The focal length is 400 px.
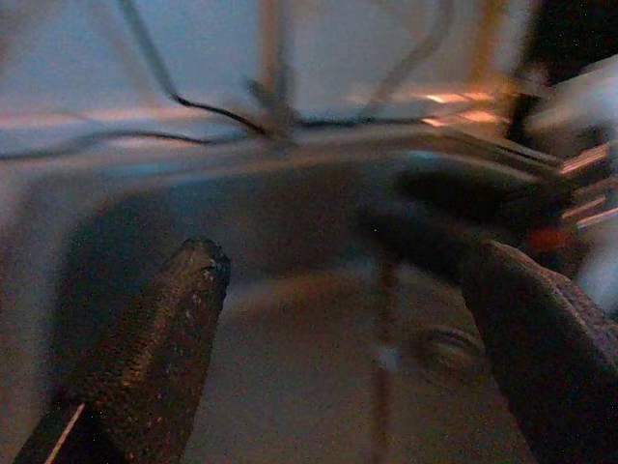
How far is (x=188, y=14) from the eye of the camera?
37.4cm

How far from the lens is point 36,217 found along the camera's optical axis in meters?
0.273

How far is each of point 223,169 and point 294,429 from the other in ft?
0.803

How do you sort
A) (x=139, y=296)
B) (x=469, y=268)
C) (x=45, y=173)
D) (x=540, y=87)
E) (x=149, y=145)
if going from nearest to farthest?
(x=139, y=296), (x=469, y=268), (x=45, y=173), (x=149, y=145), (x=540, y=87)

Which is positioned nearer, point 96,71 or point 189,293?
point 189,293

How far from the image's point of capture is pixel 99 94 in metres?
0.379

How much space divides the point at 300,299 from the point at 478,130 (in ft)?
1.036

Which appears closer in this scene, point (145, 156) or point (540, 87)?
point (145, 156)

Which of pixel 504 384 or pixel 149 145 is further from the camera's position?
pixel 149 145

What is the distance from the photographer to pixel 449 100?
575mm

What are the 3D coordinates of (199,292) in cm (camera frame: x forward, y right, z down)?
(8.1, -2.3, 1.2)

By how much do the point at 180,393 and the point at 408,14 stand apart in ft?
1.737

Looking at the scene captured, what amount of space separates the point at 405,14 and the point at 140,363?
530 mm

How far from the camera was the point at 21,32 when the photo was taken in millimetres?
328

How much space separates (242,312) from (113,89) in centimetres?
26.3

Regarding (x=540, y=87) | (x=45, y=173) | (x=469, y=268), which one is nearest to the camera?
(x=469, y=268)

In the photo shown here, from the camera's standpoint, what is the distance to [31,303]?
0.678 ft

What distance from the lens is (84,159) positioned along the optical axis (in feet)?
1.167

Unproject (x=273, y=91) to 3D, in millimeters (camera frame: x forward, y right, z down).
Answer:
(410, -41, -149)

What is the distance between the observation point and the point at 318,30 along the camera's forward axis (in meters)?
0.443

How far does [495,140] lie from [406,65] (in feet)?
0.506

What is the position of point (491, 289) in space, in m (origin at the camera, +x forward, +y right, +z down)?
(0.087, 0.040, 0.012)

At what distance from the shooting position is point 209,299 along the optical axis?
0.086 meters
